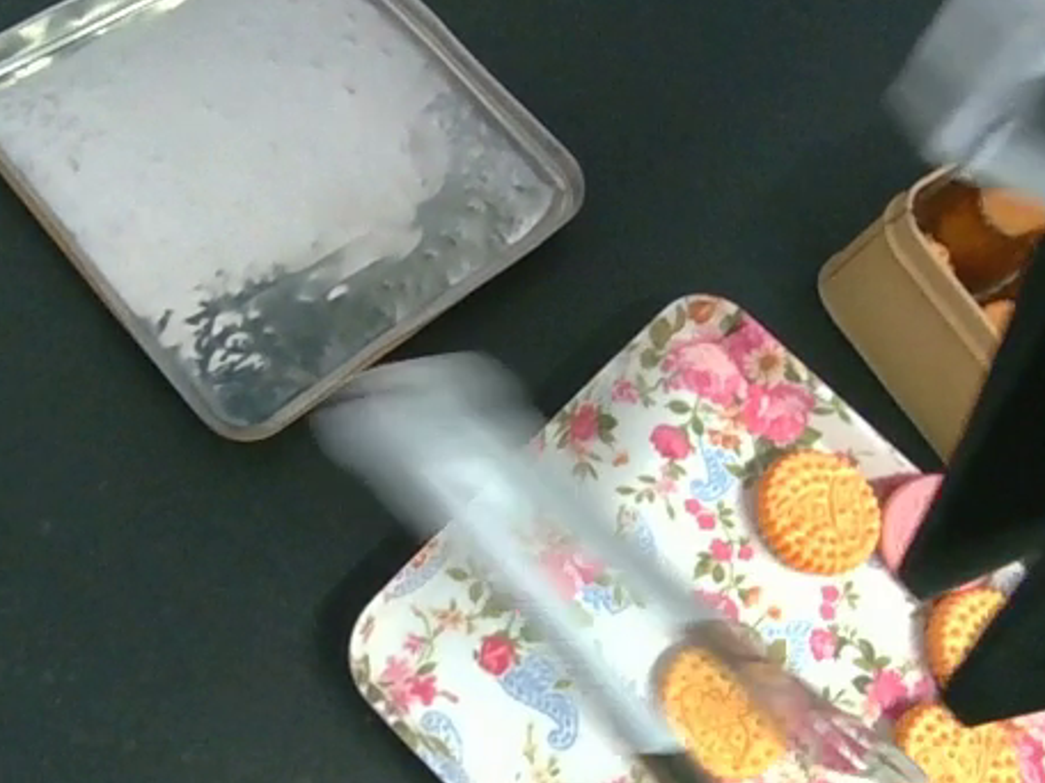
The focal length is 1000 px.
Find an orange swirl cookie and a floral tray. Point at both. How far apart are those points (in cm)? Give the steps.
Orange swirl cookie: pixel (814, 500), depth ≈ 36.9 cm
Floral tray: pixel (700, 401), depth ≈ 38.7 cm
Offset in the image plane ≈ 5.3 cm
Depth offset = 38.7 - 36.9 = 1.8 cm
Total distance = sqrt(offset in the image plane^2 + depth offset^2) = sqrt(5.3^2 + 1.8^2) = 5.6 cm
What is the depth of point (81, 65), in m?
0.386
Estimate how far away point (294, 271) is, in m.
0.374
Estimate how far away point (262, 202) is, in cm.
38.1
